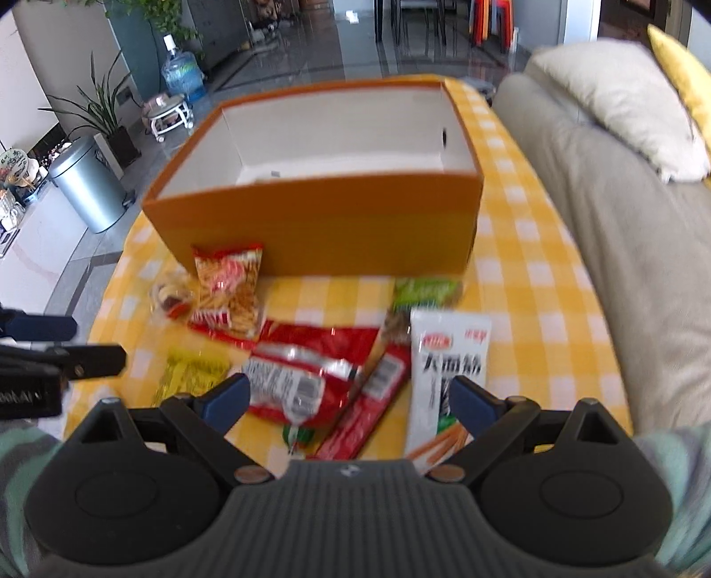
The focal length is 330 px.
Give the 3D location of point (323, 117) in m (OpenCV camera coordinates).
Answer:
(-0.036, -0.235, 0.383)

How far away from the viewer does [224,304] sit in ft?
0.896

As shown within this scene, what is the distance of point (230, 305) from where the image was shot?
0.276 meters

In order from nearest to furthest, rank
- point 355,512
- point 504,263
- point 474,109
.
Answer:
point 355,512, point 504,263, point 474,109

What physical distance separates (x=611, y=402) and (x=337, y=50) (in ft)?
9.410

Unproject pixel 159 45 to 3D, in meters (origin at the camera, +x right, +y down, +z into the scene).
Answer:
(-1.473, -1.952, 1.663)

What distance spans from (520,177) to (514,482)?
1.417ft

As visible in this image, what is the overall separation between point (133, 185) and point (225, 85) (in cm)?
123.2

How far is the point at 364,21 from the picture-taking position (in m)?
2.918

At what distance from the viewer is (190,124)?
1.581 metres

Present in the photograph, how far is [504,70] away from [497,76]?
196 mm

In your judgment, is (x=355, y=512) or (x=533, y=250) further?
(x=533, y=250)

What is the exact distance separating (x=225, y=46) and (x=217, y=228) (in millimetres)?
3144

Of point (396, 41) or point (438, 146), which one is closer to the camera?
point (438, 146)

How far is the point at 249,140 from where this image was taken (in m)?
0.415

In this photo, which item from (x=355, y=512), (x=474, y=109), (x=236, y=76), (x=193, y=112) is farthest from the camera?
(x=236, y=76)

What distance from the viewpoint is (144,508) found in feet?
0.132

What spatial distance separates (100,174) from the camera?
100.7 cm

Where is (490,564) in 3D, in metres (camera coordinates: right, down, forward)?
(0.020, 0.037, 0.032)

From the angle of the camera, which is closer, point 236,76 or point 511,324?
point 511,324

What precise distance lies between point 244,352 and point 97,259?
1214 millimetres

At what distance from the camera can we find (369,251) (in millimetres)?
286

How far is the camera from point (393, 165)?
41.2 centimetres
